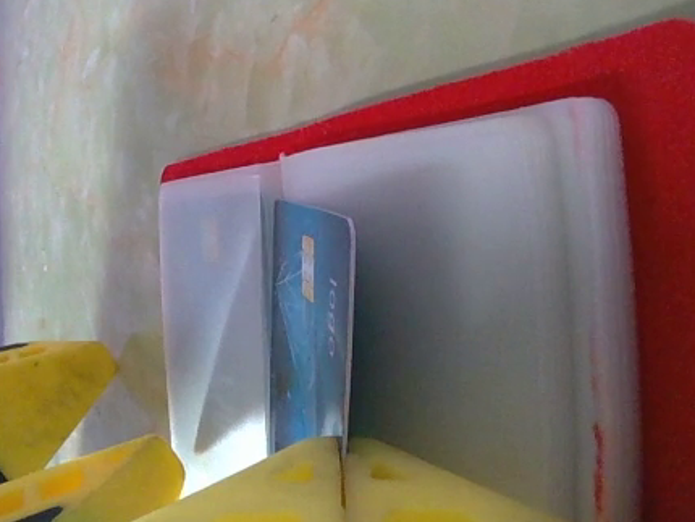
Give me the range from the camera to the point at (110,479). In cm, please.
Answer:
About 14.7cm
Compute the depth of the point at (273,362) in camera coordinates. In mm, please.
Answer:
About 137mm
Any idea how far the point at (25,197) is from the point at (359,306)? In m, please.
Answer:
About 0.368m
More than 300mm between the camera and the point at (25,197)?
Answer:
Yes
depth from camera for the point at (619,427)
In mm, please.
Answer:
About 74mm
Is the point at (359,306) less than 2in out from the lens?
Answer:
No
